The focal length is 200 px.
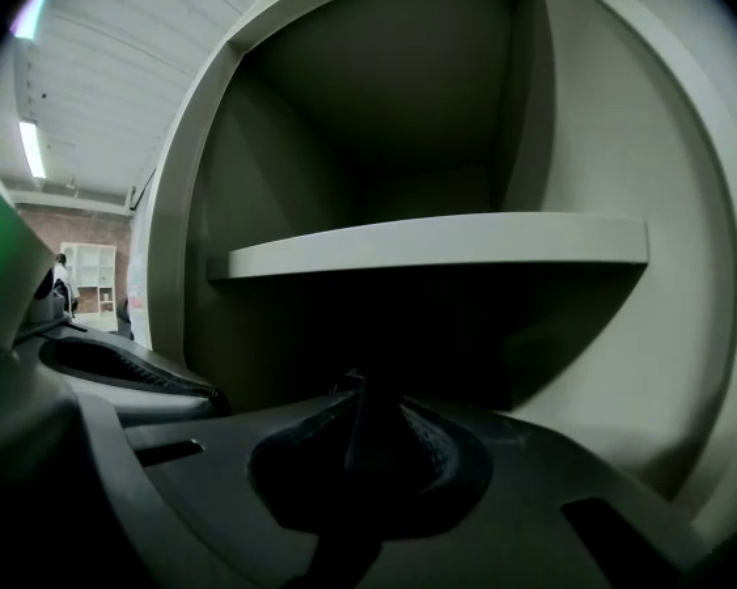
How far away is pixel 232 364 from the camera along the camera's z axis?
16.9 cm

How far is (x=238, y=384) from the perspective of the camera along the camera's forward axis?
174 millimetres

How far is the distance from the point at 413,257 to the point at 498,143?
0.345 m

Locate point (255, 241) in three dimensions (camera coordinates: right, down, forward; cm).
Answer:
(-12.2, -5.7, 19.6)

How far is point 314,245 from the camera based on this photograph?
9.9cm

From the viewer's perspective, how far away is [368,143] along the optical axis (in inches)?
12.44

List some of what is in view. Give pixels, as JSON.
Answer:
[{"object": "black umbrella", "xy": [351, 385]}]

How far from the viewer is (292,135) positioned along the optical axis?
0.741ft

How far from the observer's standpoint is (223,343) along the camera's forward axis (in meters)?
0.162

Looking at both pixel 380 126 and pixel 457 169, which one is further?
pixel 457 169

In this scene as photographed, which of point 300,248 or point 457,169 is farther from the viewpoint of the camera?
point 457,169

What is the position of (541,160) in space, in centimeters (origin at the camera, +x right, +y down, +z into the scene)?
(16.3, -12.8, 12.8)

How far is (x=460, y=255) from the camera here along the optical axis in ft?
0.240

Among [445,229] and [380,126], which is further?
[380,126]

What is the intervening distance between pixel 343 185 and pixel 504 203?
0.982ft

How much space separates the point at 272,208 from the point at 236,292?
0.353ft

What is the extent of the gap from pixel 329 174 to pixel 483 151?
300mm

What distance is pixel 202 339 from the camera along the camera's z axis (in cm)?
14.3
